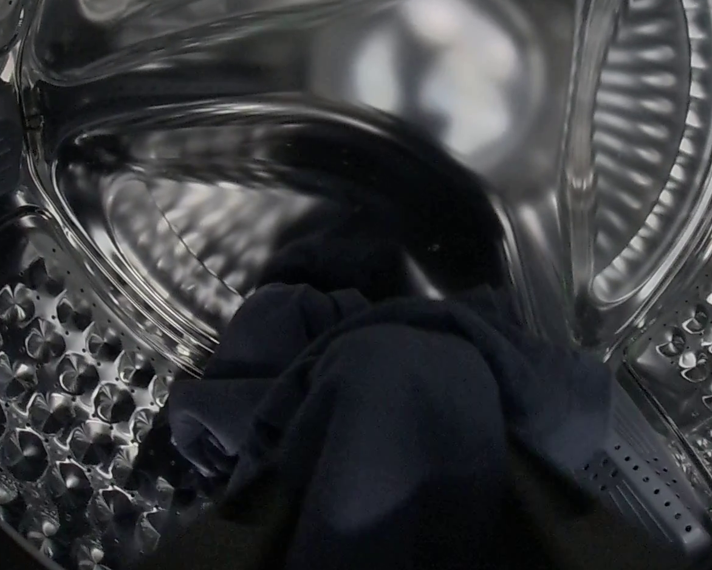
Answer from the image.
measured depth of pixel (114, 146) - 5.6 in
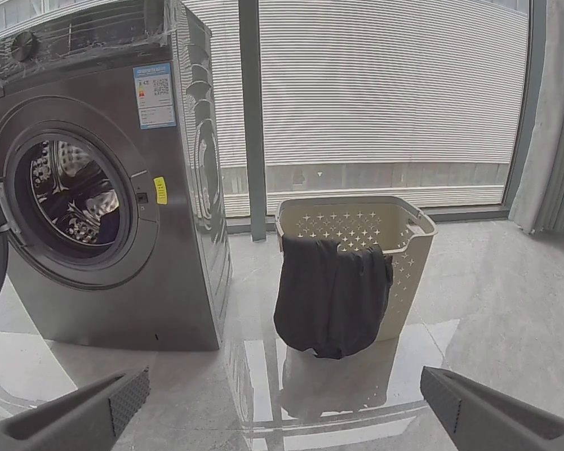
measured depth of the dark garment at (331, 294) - 24.2 in
